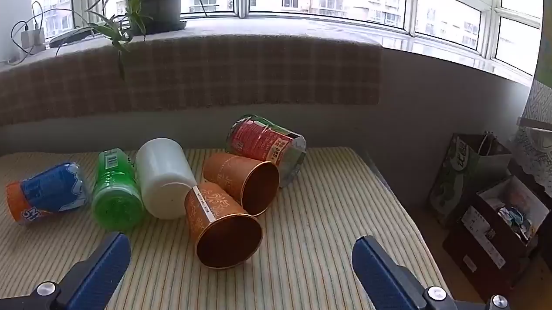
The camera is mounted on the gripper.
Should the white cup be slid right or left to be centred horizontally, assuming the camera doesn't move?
Right.
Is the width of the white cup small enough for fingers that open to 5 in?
Yes.
